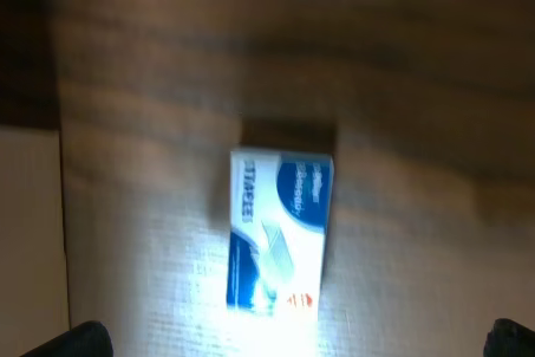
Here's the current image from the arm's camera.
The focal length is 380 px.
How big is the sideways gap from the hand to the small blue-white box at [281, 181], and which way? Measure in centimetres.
left by 0.4
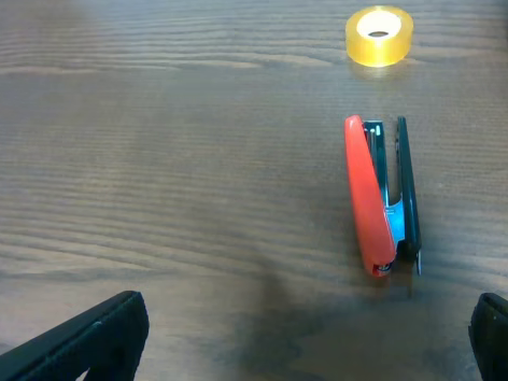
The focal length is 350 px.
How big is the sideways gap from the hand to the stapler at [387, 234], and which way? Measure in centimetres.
right by 4.2
